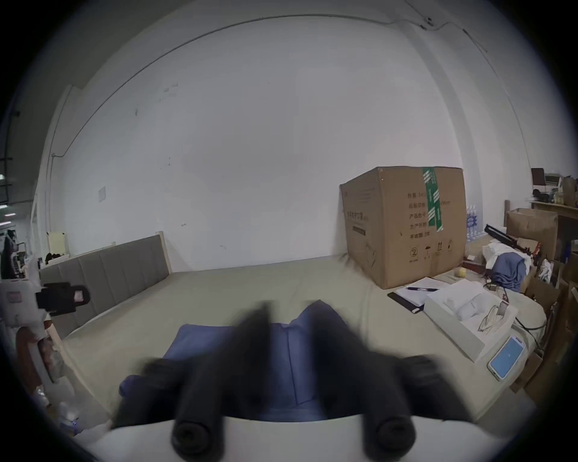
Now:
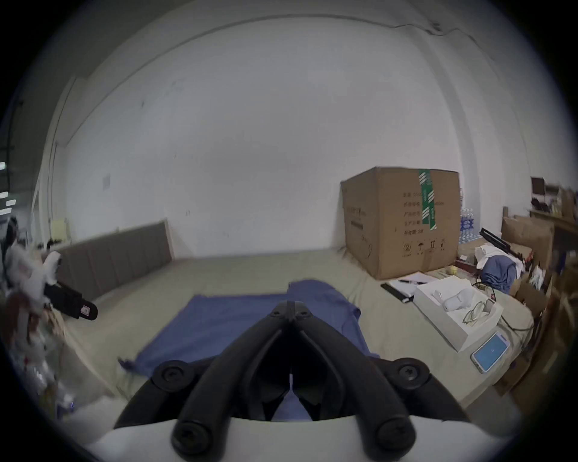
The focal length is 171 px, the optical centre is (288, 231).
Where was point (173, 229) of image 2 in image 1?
[169, 241]
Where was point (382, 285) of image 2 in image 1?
[389, 295]
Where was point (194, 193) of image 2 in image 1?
[188, 204]
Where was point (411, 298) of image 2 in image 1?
[421, 307]
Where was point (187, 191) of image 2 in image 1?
[181, 203]
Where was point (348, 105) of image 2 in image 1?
[343, 106]
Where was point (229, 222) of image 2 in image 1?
[226, 233]
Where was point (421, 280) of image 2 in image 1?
[430, 287]
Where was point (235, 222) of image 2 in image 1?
[232, 232]
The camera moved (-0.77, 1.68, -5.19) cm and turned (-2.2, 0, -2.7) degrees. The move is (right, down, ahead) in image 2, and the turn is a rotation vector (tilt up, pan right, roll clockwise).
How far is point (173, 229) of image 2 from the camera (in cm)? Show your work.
In image 1: (169, 241)
Lens distortion: too large to triangulate
Estimated depth ≈ 132.3 cm
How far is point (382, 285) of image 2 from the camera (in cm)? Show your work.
In image 1: (389, 295)
Lens distortion: too large to triangulate
Estimated depth ≈ 62.3 cm
